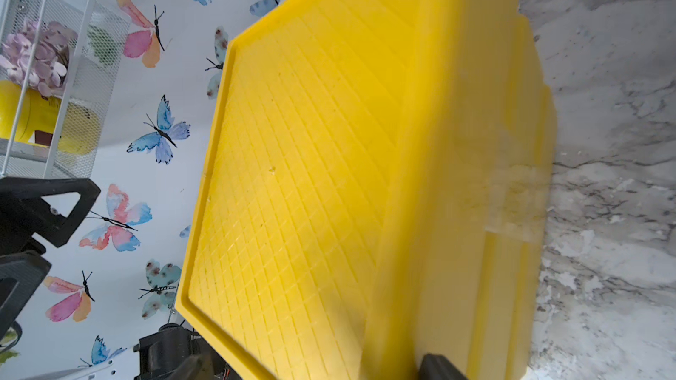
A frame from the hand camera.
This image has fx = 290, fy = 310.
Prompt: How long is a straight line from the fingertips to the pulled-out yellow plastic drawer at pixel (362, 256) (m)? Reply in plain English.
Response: The distance separating the pulled-out yellow plastic drawer at pixel (362, 256) from the fingertips is 0.043 m.

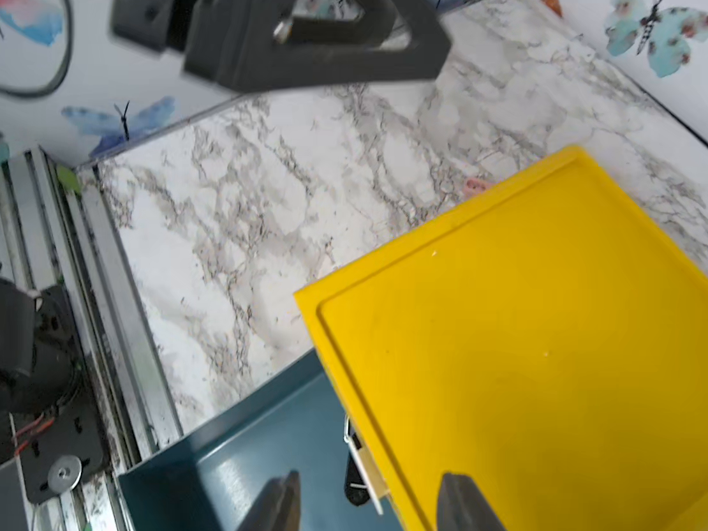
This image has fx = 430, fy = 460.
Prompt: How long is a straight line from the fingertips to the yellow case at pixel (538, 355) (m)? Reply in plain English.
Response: The distance separating the yellow case at pixel (538, 355) from the fingertips is 0.155 m.

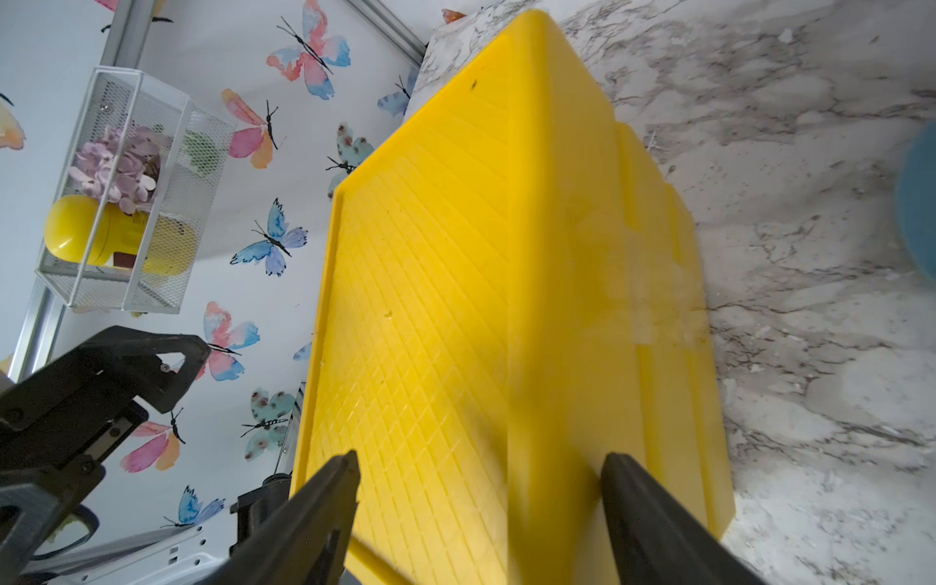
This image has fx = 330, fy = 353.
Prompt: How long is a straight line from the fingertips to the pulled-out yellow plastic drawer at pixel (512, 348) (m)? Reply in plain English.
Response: The distance separating the pulled-out yellow plastic drawer at pixel (512, 348) from the fingertips is 0.038 m.

